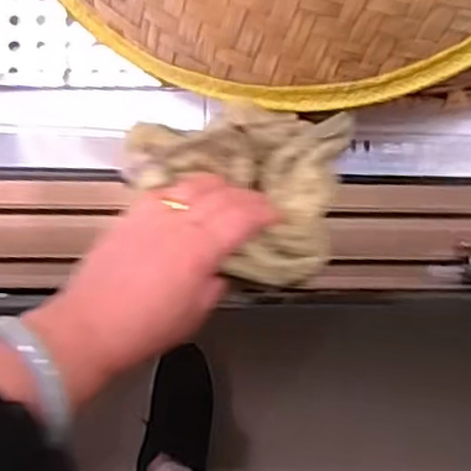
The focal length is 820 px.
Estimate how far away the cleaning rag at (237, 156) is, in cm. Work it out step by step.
Edge pixels: (124, 137), (353, 137)
Real span ≈ 13.8 cm
Apparent span = 353 − 124 = 229 px
Depth = focal length × real span ÷ apparent span = 820 × 13.8 ÷ 229 = 49.4 cm
